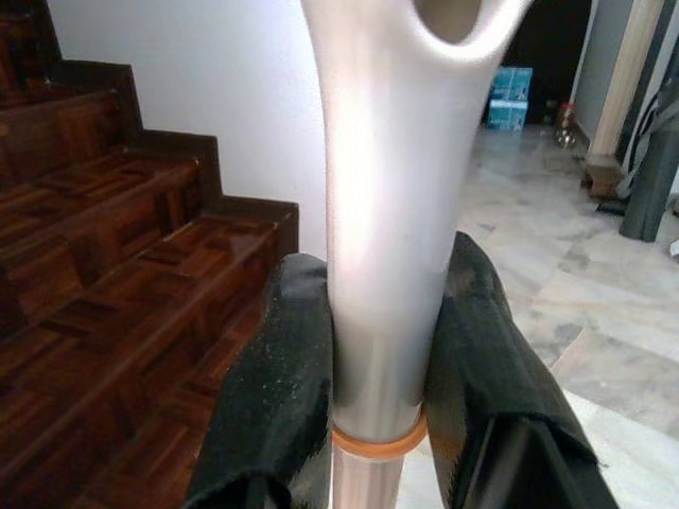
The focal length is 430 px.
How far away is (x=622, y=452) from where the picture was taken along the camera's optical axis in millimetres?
880

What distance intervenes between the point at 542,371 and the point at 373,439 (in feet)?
0.131

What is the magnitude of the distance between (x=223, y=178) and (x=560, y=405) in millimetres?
1099

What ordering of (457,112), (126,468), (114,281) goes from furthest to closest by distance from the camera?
(114,281)
(126,468)
(457,112)

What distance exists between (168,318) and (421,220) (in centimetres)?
81.6

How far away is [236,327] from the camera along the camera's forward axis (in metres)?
0.950

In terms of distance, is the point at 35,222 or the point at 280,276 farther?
the point at 35,222

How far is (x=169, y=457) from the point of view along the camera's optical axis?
719mm

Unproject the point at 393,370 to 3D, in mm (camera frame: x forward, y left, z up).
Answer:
(78, -9, -21)

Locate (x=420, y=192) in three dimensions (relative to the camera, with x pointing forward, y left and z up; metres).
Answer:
(0.061, -0.011, 0.009)

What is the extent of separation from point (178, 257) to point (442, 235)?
0.956m

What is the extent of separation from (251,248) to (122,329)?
320 millimetres

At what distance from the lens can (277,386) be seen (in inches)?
2.39

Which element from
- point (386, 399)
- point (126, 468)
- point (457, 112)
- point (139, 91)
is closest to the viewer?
point (457, 112)

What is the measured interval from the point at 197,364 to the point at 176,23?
0.726 metres

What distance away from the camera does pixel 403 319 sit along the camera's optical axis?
0.235ft

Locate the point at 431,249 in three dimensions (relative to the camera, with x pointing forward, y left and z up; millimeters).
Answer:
(66, -13, 1)

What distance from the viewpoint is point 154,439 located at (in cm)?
74.5

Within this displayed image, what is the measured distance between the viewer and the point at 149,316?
799 millimetres

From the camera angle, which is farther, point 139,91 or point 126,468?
point 139,91

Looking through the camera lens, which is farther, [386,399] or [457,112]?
[386,399]

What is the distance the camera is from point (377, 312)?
7.1 centimetres

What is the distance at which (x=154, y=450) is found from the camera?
730 mm
